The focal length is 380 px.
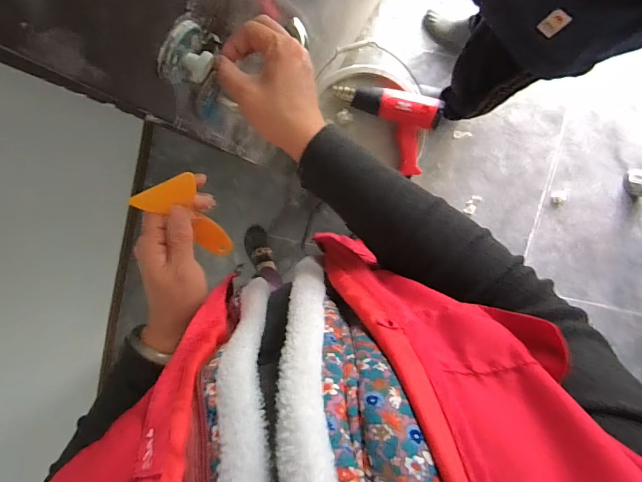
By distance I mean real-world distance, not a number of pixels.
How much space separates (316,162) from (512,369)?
8.48 inches

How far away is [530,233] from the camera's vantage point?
161.9cm

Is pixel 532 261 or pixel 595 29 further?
pixel 532 261

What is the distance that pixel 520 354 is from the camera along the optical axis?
0.719ft

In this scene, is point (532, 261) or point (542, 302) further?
point (532, 261)

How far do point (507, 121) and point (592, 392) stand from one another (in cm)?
157.9

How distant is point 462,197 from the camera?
5.284ft

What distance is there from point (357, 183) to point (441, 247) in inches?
3.47

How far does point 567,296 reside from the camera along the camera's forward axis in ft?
5.81

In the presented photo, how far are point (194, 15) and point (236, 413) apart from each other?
0.932ft

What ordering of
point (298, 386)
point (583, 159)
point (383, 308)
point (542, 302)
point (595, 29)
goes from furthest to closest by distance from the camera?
point (583, 159), point (595, 29), point (542, 302), point (383, 308), point (298, 386)

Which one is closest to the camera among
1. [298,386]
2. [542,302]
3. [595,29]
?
[298,386]

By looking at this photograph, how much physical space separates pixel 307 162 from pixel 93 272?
73.2 cm

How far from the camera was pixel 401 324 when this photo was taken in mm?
248

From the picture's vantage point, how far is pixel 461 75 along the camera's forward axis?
98.7 centimetres

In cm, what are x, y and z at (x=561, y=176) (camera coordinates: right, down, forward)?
(99.5, -27.0, 162.9)

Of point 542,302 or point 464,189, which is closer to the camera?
point 542,302

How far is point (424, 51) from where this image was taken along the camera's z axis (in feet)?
4.95

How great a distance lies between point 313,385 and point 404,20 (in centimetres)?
161.7

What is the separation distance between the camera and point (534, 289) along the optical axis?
30.2 centimetres

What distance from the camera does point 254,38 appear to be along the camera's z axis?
1.089 ft

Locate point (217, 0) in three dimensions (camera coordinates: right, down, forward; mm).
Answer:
(-85, -197, 300)

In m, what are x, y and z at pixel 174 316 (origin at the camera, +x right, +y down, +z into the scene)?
(-0.133, 0.068, 0.334)
